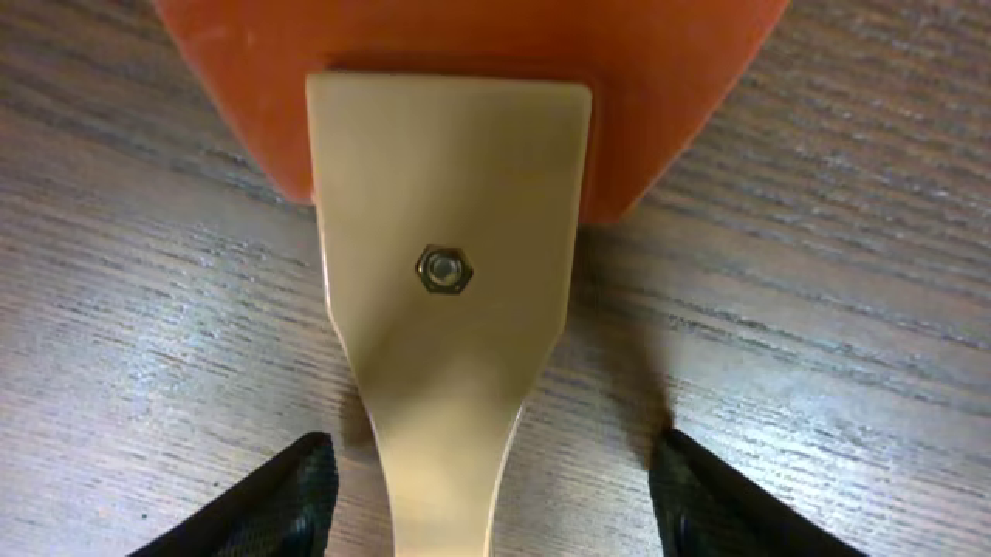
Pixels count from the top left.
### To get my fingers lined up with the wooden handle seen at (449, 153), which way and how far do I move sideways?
Left by 5 mm.

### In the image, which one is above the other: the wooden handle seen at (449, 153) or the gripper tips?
The wooden handle seen at (449, 153).

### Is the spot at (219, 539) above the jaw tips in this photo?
No.

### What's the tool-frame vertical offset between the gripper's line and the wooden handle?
Up by 59 mm.

